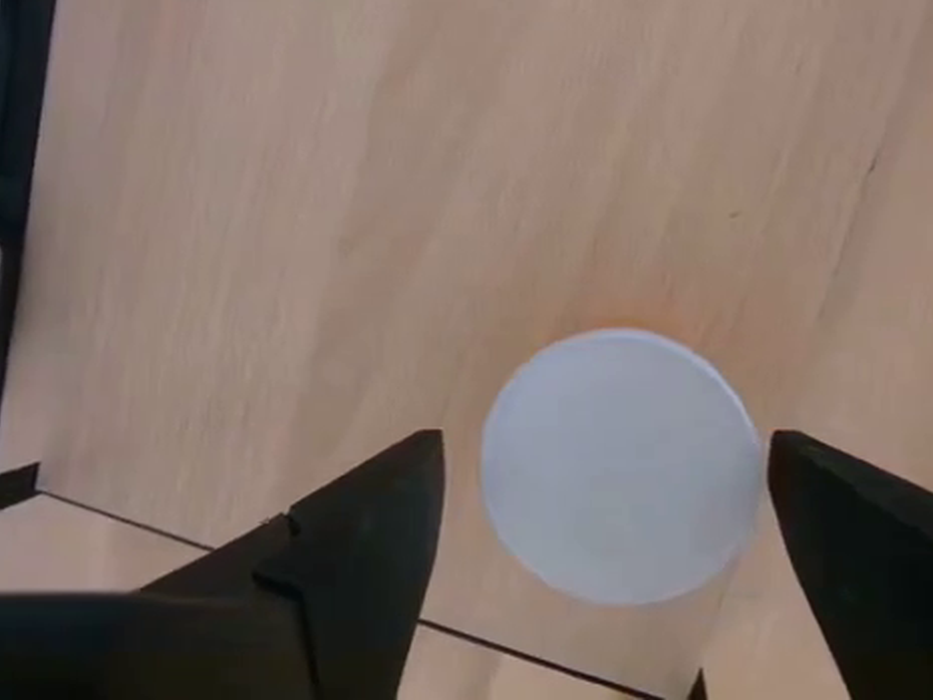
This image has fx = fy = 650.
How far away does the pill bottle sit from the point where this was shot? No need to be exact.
0.10 metres
